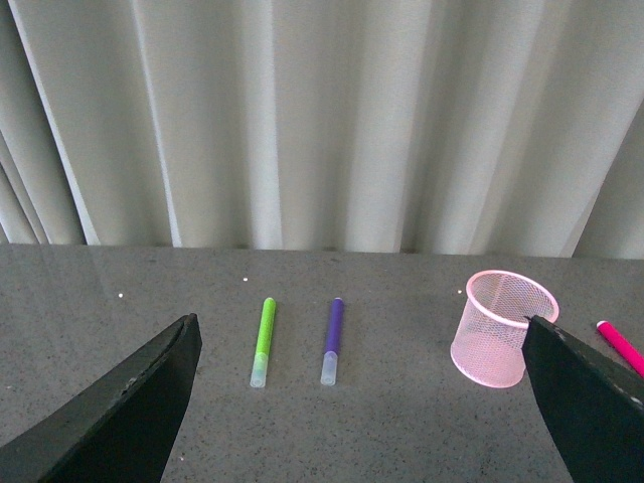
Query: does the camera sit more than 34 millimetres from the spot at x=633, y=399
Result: yes
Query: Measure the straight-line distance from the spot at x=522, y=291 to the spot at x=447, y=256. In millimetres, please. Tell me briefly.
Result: A string stretched from the spot at x=522, y=291 to the spot at x=447, y=256 would measure 228 millimetres.
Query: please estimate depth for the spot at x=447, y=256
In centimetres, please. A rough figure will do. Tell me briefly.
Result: From the viewpoint of this photo, the spot at x=447, y=256 is 65 centimetres away.
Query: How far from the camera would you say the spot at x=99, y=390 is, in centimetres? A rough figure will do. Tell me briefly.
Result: The estimated depth of the spot at x=99, y=390 from the camera is 7 centimetres.
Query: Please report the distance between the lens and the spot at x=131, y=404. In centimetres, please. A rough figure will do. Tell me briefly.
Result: The spot at x=131, y=404 is at a depth of 7 centimetres.
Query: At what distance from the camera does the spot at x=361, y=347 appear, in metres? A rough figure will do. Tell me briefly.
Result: In camera coordinates, the spot at x=361, y=347 has a depth of 0.47 metres.
